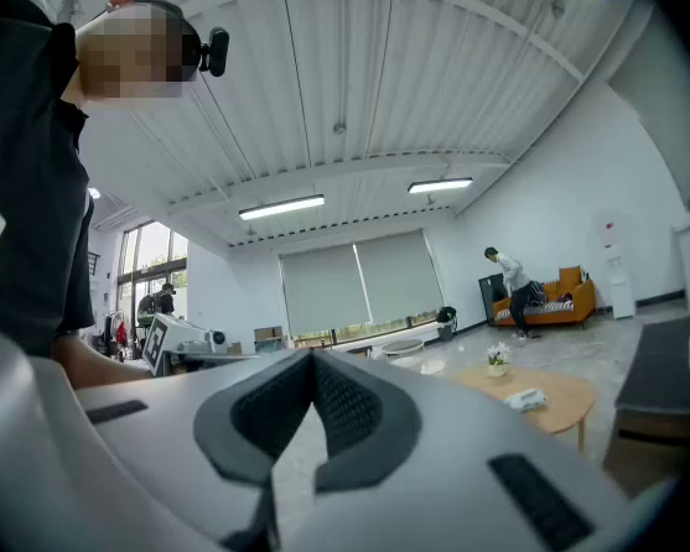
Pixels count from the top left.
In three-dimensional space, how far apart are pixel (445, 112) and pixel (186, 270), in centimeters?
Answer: 589.6 cm
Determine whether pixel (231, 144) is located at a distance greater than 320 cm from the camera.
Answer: No
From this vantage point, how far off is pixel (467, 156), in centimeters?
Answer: 232.9 cm
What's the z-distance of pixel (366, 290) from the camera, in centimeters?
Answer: 407.4 cm
